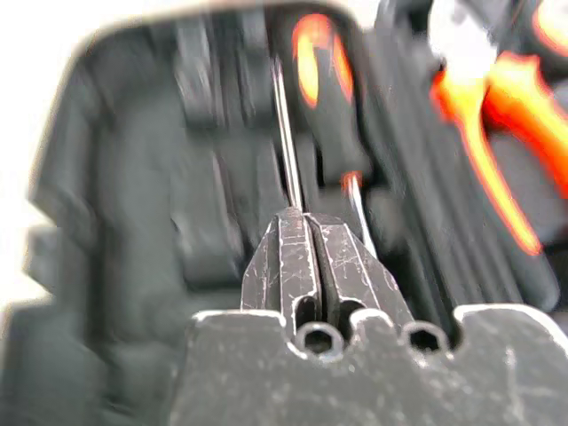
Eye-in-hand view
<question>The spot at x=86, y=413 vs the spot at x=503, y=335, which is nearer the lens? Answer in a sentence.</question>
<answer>Of the spot at x=86, y=413 and the spot at x=503, y=335, the shallower in depth is the spot at x=503, y=335.</answer>
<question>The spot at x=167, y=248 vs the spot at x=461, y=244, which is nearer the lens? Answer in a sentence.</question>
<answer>Of the spot at x=167, y=248 and the spot at x=461, y=244, the shallower in depth is the spot at x=461, y=244.</answer>
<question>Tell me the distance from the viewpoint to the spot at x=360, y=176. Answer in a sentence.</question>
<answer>The spot at x=360, y=176 has a depth from the camera of 156mm.</answer>
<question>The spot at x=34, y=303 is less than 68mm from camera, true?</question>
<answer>no</answer>
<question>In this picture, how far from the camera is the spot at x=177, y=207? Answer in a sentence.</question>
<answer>Seen from the camera, the spot at x=177, y=207 lies at a depth of 150mm.</answer>
